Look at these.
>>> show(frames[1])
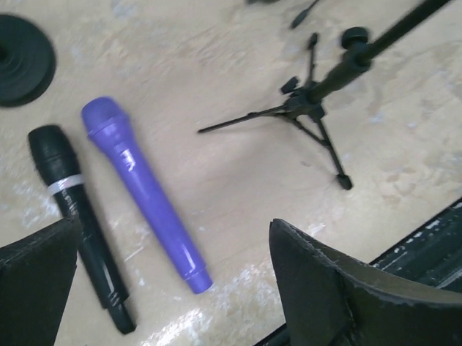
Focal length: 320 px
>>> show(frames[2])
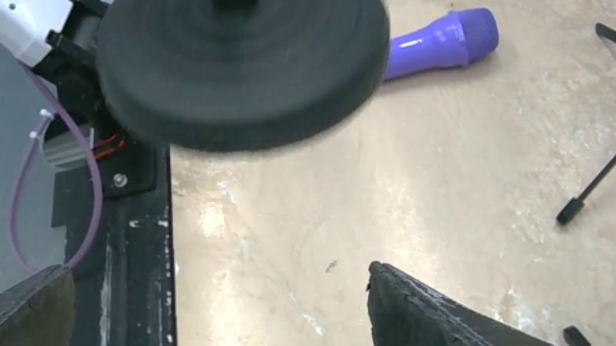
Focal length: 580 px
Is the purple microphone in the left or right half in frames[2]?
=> right
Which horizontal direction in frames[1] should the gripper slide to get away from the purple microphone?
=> right
